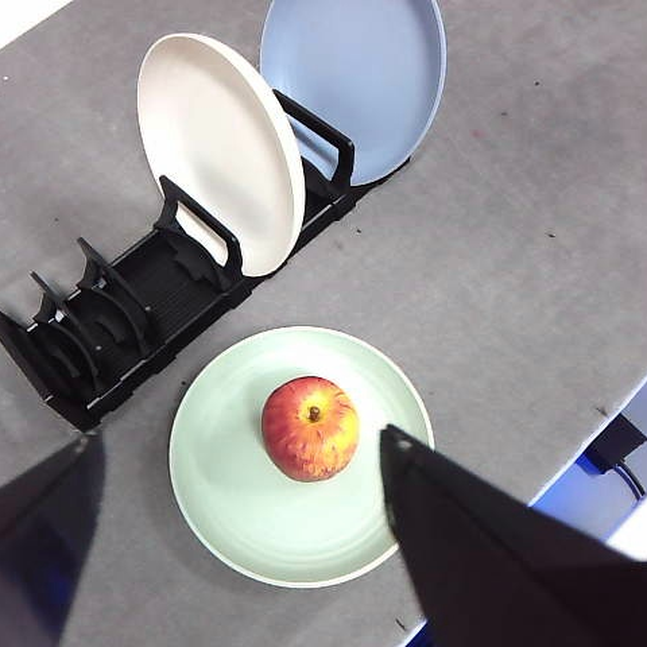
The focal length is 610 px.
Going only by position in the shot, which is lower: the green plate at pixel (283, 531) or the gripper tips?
The green plate at pixel (283, 531) is lower in the shot.
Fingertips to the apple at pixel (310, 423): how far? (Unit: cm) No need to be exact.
About 30 centimeters from the apple at pixel (310, 423).
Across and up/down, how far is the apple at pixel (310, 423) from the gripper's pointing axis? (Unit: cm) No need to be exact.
The in-plane displacement from the gripper axis to the apple at pixel (310, 423) amounts to 5 centimeters to the right and 14 centimeters down.
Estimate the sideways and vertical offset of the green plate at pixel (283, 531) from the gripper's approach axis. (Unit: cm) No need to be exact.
The in-plane displacement from the gripper axis to the green plate at pixel (283, 531) amounts to 3 centimeters to the right and 23 centimeters down.
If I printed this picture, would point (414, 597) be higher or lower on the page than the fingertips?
Point (414, 597) is lower in the picture.
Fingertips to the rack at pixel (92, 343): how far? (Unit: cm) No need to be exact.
About 43 centimeters from the rack at pixel (92, 343).
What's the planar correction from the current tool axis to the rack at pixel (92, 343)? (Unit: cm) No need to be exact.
The sideways and vertical offset from the gripper's axis to the rack at pixel (92, 343) is 13 centimeters to the left and 13 centimeters down.
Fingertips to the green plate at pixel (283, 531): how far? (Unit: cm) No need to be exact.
About 35 centimeters from the green plate at pixel (283, 531).
